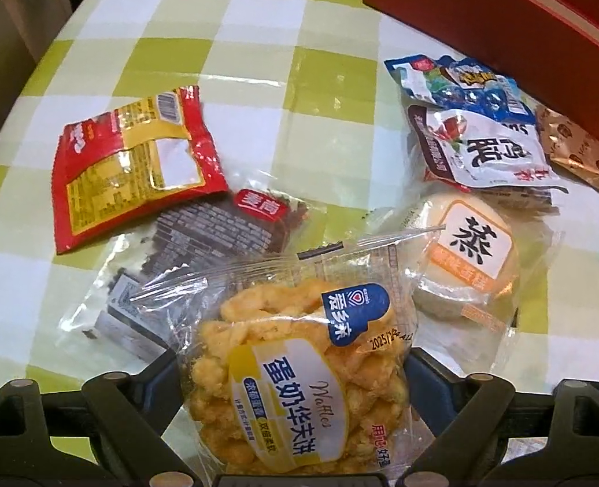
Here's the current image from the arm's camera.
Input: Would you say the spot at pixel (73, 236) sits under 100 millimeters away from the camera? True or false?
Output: false
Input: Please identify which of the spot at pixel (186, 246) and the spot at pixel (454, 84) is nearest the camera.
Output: the spot at pixel (186, 246)
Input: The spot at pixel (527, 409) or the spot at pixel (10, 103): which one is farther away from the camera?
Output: the spot at pixel (10, 103)
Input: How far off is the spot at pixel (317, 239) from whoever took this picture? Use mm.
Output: approximately 217 millimeters
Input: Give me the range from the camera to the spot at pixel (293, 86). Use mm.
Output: approximately 252 millimeters
